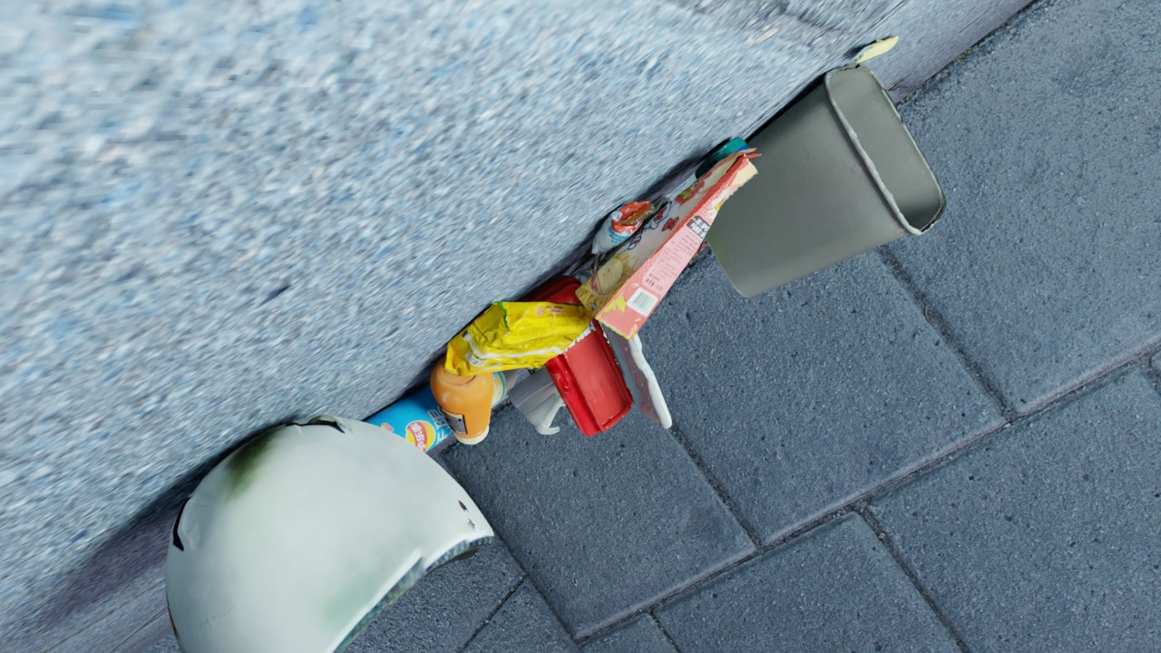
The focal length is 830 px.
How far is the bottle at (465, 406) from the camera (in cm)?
92.4
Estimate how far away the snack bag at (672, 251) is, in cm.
77.8
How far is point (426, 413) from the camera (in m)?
0.952
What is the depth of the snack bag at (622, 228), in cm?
77.9
